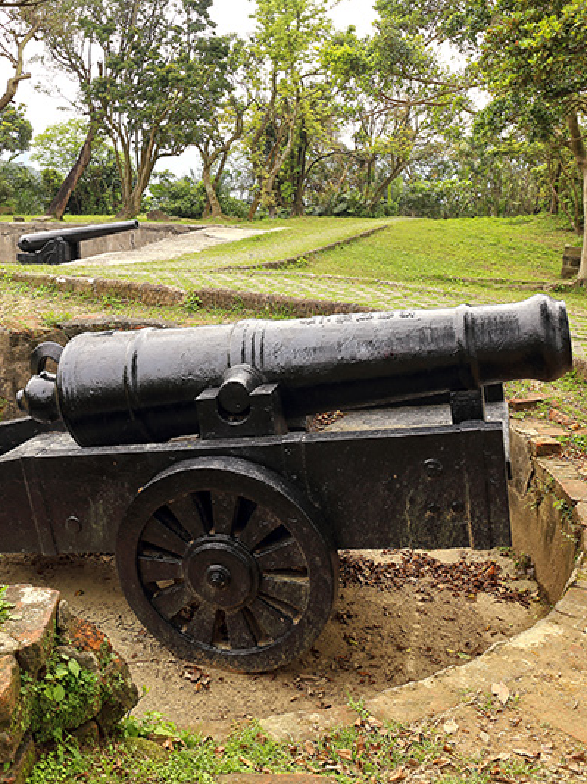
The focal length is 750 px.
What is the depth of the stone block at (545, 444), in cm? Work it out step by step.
Edges: (528, 446), (560, 445)
Actual size ≈ 18.0 cm
Size in pixels = √((560 − 528)² + (446 − 445)²) = 32 px
Distance = focal length × actual size / size in pixels = 750 × 18.0 / 32 = 421.9 cm
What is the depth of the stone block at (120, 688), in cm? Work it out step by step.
Edges: (115, 651), (106, 736)
Actual size ≈ 24.4 cm
Size in pixels = √((115 − 106)² + (736 − 651)²) = 85 px
Distance = focal length × actual size / size in pixels = 750 × 24.4 / 85 = 215.3 cm
